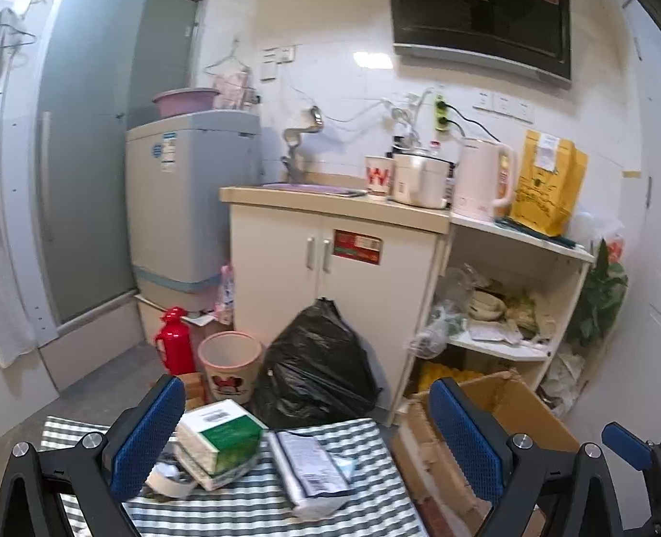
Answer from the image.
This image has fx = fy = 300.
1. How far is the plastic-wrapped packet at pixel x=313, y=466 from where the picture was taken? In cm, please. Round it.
roughly 30 cm
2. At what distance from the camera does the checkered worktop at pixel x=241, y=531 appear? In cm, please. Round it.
roughly 23 cm
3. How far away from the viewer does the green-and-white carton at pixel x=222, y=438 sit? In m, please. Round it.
roughly 0.28 m
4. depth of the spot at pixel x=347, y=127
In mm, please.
roughly 1147 mm
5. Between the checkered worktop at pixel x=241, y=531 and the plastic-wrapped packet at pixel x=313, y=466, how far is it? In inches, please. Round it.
roughly 5 in
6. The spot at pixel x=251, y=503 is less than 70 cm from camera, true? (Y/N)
Y
